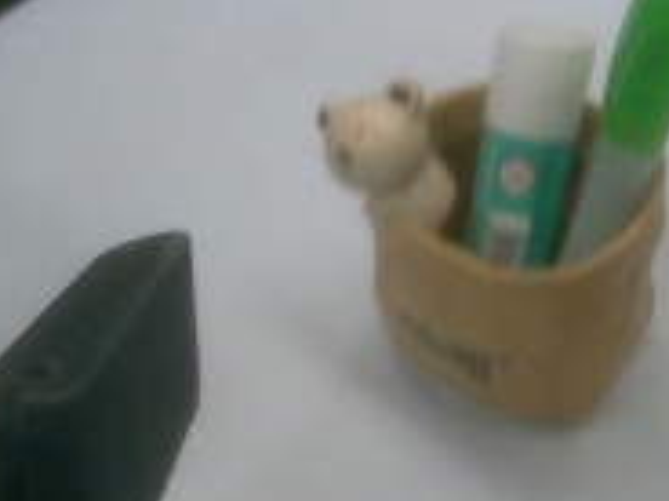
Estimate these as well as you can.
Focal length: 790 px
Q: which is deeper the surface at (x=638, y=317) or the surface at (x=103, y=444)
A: the surface at (x=638, y=317)
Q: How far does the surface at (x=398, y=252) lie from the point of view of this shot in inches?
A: about 8.3 inches
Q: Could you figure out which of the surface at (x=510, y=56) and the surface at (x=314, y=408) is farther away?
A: the surface at (x=314, y=408)
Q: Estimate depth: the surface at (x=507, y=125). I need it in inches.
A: about 8.0 inches
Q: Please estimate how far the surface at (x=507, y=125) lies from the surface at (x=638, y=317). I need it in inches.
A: about 2.7 inches
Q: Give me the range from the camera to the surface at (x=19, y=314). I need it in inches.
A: about 12.6 inches
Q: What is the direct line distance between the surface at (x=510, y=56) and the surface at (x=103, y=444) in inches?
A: about 6.1 inches
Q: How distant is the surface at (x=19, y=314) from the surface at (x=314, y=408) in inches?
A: about 5.3 inches
